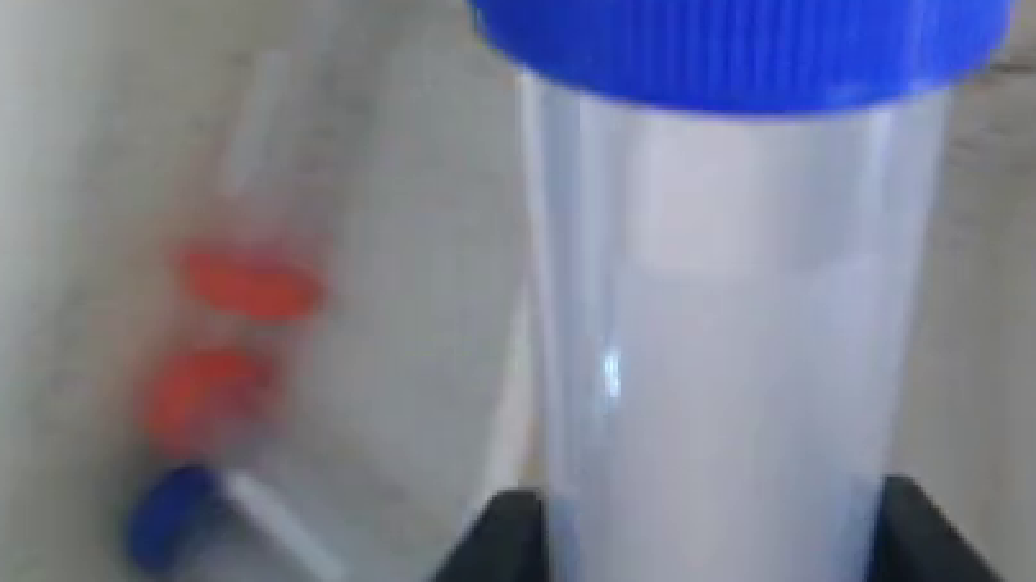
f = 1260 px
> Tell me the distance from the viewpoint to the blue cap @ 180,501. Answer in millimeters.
Approximately 371 millimeters.
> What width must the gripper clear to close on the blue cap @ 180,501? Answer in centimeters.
It measures about 1.9 centimeters.
